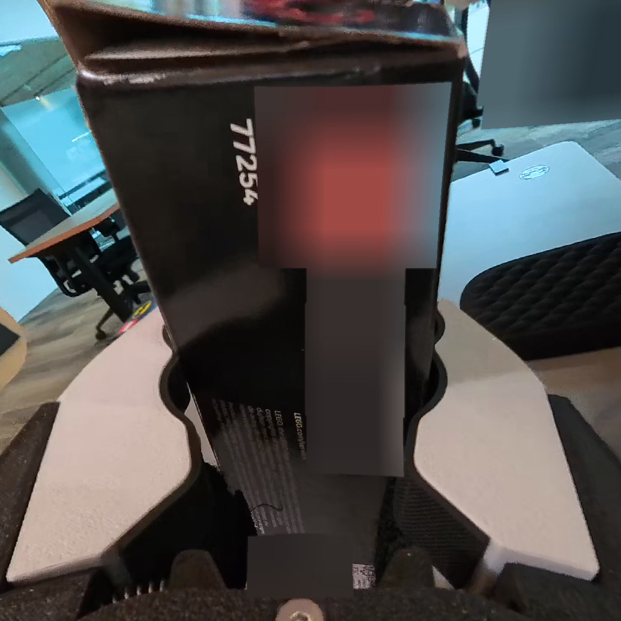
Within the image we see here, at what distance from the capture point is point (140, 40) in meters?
0.062

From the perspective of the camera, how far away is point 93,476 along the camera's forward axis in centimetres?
7.1

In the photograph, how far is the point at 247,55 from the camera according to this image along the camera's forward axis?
58 mm

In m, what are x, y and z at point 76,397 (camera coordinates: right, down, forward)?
(-0.050, 0.019, 0.088)

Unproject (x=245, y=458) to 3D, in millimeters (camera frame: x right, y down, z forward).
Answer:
(-17, 38, 105)

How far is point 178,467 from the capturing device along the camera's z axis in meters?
0.072

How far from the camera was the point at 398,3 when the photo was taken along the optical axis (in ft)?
0.240

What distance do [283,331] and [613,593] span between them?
0.204 ft

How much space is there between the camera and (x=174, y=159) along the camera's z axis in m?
0.065

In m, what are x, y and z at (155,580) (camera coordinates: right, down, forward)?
(-0.026, 0.045, 0.066)

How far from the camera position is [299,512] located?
11.1 centimetres

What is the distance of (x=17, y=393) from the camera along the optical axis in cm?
284.7

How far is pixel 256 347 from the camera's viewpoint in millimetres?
84
